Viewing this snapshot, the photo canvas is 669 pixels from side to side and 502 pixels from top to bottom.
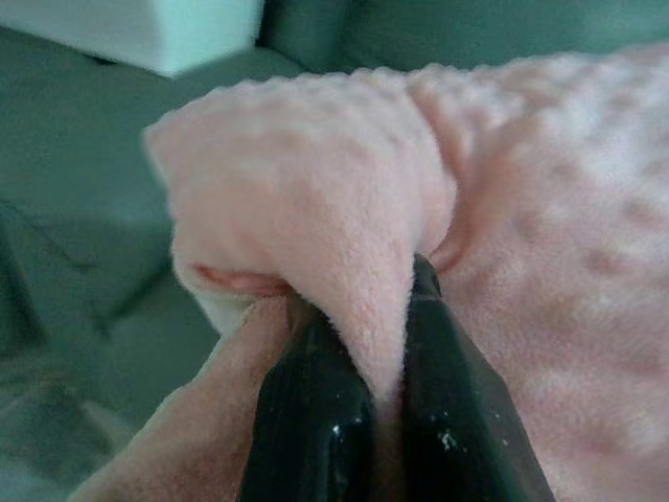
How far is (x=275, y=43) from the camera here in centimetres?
85.8

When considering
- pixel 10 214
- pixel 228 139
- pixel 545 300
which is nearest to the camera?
pixel 545 300

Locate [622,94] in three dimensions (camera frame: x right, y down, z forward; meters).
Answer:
(0.087, -0.049, 0.130)

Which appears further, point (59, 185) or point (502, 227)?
point (59, 185)

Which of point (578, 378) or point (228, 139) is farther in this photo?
point (228, 139)

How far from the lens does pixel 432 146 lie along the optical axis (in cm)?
11.6

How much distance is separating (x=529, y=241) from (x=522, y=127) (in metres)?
0.04

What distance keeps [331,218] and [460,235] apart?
1.78 inches

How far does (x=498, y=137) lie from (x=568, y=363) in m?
0.07

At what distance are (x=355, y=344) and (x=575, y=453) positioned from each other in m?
0.04

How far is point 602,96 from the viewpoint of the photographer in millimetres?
129

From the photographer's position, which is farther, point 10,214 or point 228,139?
point 10,214

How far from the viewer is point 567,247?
0.304ft

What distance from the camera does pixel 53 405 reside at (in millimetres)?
800

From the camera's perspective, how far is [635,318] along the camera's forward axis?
8.1cm

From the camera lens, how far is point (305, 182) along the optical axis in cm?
7.7

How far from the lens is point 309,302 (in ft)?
0.23

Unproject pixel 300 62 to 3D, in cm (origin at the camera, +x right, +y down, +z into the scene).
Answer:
(-7.7, -38.4, 85.0)

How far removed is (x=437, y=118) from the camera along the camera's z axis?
0.423 ft

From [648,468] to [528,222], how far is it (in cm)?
5.2

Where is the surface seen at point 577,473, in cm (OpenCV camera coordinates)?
(4.0, 3.7, 7.0)

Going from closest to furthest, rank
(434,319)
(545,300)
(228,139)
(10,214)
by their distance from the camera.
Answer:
(434,319) < (545,300) < (228,139) < (10,214)

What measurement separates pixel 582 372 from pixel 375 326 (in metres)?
0.04
